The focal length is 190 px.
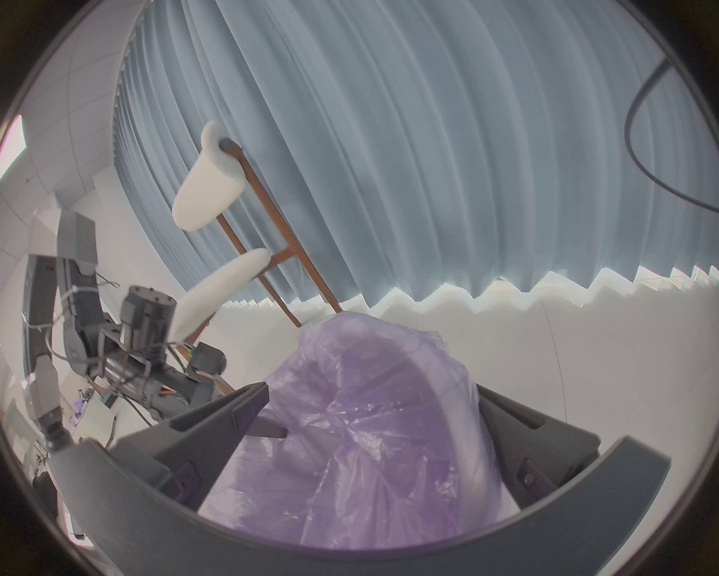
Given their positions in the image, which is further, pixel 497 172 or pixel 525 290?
pixel 525 290

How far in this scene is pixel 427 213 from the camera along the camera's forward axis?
1.872ft

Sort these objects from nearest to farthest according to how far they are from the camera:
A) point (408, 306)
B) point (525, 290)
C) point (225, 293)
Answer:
point (225, 293), point (525, 290), point (408, 306)

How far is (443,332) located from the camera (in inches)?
22.69

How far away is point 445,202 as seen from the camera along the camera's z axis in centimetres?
48.2

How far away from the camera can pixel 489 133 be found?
0.333 meters

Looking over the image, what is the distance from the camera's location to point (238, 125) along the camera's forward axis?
49.1 centimetres

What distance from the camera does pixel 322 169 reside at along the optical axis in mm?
548

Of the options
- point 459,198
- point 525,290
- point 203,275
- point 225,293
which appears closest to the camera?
point 225,293

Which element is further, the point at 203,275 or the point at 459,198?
the point at 203,275

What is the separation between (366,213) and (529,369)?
2.232 feet

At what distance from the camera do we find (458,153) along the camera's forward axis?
36.6 cm

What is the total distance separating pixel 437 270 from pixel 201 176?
0.753 m

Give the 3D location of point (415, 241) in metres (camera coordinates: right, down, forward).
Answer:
(0.182, -0.148, 0.592)

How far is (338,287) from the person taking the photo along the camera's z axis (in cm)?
85.4

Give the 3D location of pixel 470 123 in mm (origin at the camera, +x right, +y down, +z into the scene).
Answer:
(285, -417, 354)

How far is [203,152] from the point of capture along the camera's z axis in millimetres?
273

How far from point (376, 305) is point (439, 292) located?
0.847 feet

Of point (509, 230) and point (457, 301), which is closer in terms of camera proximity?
point (509, 230)

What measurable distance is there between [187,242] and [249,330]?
3.480 ft

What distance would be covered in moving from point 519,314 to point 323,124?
855mm

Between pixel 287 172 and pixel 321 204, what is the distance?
195 mm

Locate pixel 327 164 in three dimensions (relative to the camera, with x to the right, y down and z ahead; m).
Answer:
(-0.099, -0.395, 0.550)
